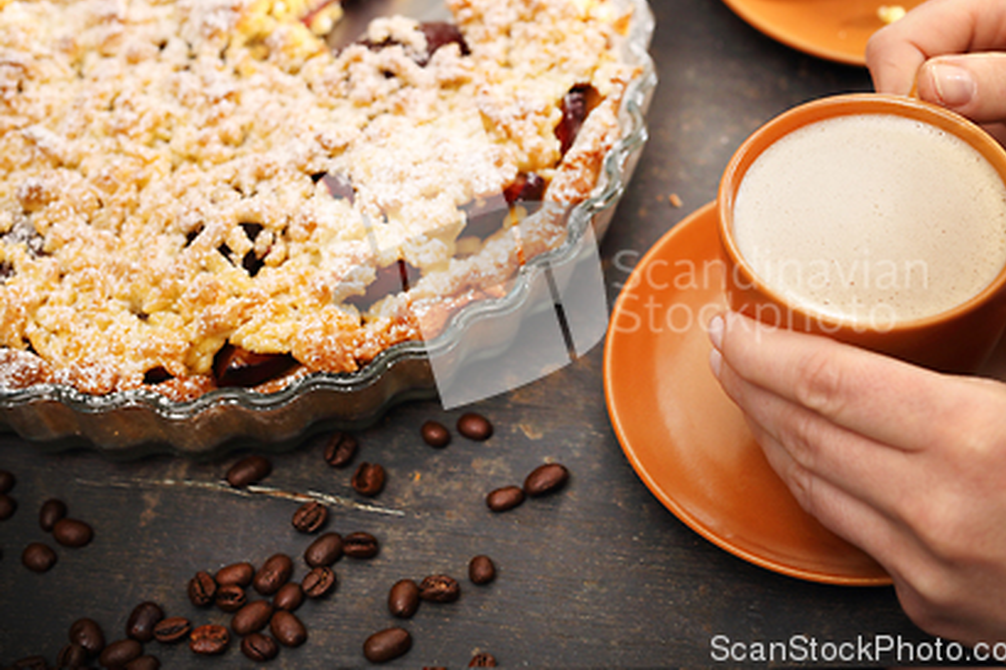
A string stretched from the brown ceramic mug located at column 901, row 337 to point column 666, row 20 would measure 26.0 centimeters.
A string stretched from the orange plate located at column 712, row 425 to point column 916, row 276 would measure 9.7 centimeters.
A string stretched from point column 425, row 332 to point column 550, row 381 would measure 6.0 centimeters.
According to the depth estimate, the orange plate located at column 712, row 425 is 39.3 centimeters from the camera.
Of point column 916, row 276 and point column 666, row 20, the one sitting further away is point column 666, row 20.
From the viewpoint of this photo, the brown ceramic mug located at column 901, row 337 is 31.3 centimeters away.
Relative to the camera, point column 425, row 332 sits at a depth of 39.5 centimeters.
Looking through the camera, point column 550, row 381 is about 43.8 centimeters away.
